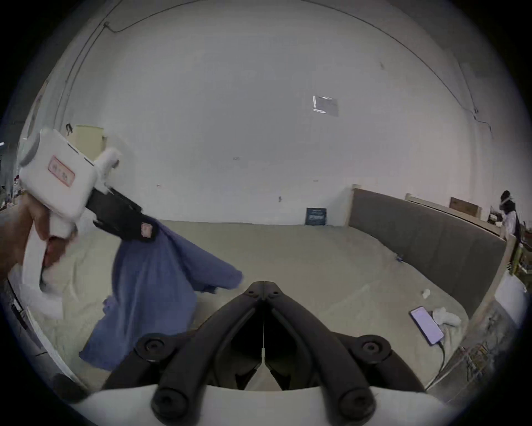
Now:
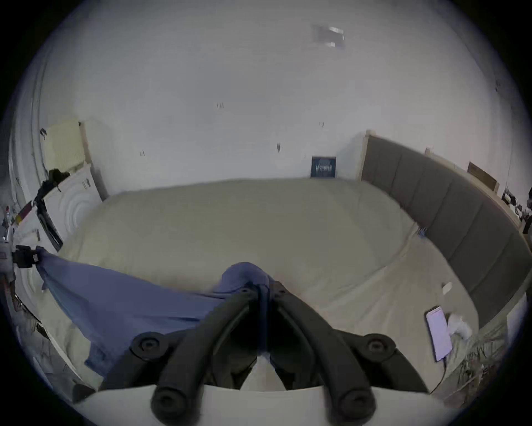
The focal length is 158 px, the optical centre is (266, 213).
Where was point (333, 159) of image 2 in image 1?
[324, 210]
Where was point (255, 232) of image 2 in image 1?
[264, 261]
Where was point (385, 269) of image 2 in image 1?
[370, 284]
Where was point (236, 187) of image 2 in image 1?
[242, 228]
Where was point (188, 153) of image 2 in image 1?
[201, 194]
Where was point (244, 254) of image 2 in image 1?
[258, 275]
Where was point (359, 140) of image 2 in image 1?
[346, 193]
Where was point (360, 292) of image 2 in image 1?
[351, 299]
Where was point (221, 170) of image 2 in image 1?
[229, 213]
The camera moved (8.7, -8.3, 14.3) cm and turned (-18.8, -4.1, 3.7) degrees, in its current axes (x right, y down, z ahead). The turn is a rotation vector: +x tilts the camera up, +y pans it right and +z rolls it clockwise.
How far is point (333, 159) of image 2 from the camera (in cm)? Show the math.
In image 1: (324, 210)
Lens distortion: too large to triangulate
Depth ≈ 97.8 cm
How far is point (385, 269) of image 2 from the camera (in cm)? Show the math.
In image 1: (370, 284)
Lens distortion: too large to triangulate
Depth ≈ 35.9 cm
